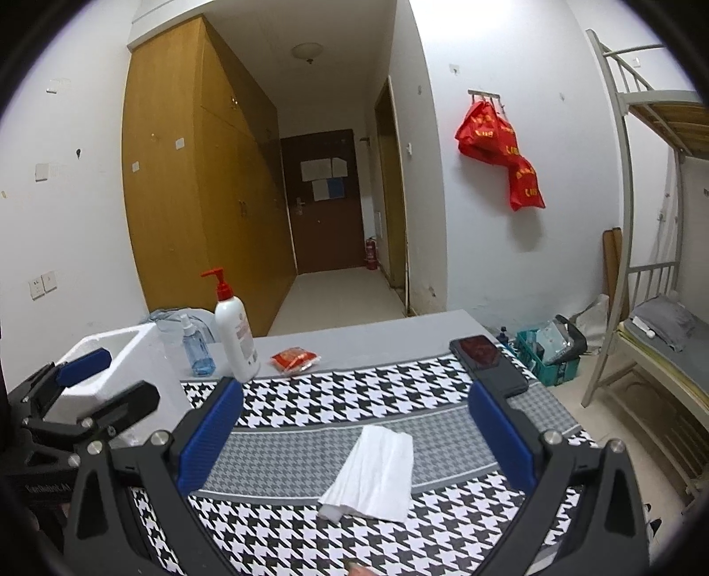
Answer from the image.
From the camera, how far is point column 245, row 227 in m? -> 1.98 meters
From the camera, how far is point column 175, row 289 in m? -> 1.40 meters
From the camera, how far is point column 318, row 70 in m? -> 2.15 meters
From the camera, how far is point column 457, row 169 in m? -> 1.16 meters
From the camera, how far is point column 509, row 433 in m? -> 0.07 meters
